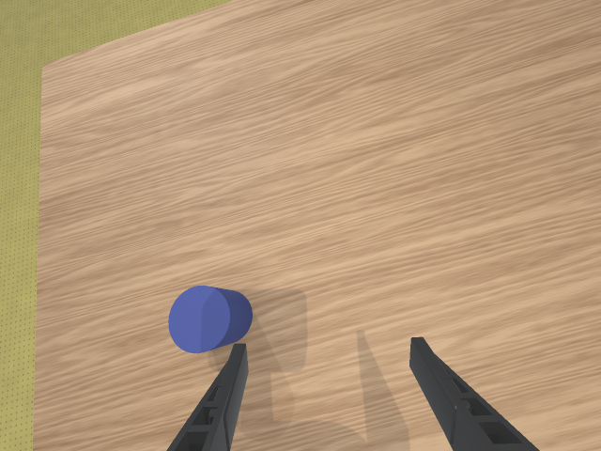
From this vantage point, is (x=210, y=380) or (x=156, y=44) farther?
(x=156, y=44)

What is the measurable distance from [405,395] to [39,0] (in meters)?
2.368

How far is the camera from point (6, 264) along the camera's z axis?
43.08 inches

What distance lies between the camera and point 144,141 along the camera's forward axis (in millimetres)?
361

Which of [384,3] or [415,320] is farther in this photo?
[384,3]

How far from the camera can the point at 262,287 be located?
29.1 centimetres

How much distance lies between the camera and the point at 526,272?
10.35 inches

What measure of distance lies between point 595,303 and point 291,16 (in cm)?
46.4

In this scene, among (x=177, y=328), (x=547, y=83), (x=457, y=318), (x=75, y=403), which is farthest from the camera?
(x=547, y=83)

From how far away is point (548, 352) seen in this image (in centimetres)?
24.4

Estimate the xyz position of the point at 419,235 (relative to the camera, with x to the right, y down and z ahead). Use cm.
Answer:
(11.8, 1.0, 28.5)

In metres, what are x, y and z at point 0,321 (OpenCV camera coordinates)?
(-1.081, 0.347, 1.030)

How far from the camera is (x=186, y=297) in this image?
0.769ft

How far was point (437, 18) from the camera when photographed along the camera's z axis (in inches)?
14.01

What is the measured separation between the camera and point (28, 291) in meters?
1.049

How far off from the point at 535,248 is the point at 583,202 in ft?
0.220

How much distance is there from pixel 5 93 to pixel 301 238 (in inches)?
73.60
